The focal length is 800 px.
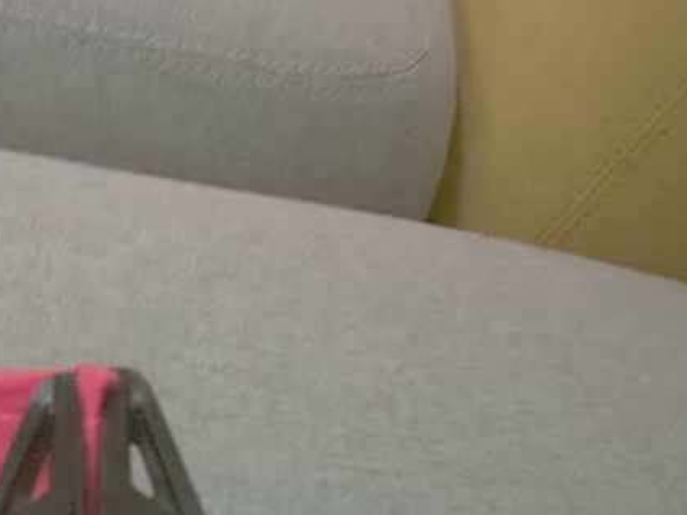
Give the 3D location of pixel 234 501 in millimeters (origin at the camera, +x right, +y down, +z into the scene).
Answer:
(-23, 53, 174)

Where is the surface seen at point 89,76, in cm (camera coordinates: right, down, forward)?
(-10.4, -7.8, 33.0)

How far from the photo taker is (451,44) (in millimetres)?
418

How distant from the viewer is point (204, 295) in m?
0.21

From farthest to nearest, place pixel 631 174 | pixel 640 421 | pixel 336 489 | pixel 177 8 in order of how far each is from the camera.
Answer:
pixel 631 174 → pixel 177 8 → pixel 640 421 → pixel 336 489

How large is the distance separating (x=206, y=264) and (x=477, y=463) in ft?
0.28

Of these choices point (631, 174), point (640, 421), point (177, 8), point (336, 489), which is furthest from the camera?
point (631, 174)

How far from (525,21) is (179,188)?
0.23 m

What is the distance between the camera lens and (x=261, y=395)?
0.648 feet

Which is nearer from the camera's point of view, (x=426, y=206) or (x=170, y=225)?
(x=170, y=225)

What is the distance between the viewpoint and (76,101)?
33.3cm

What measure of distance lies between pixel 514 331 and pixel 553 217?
0.16 m

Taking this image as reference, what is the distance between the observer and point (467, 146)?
1.457ft

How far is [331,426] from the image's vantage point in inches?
7.88

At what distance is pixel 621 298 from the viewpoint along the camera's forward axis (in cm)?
30.1

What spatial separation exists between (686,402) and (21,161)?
0.685 ft

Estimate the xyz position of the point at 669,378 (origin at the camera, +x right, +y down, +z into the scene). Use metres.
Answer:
(0.094, 0.037, 0.275)

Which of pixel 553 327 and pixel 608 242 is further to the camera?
pixel 608 242

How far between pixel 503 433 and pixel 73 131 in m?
0.22

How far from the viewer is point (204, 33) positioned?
34.3 cm

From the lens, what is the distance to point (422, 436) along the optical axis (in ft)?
0.69

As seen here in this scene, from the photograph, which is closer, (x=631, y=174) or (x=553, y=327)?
(x=553, y=327)

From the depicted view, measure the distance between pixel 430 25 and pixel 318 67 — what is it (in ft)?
0.23
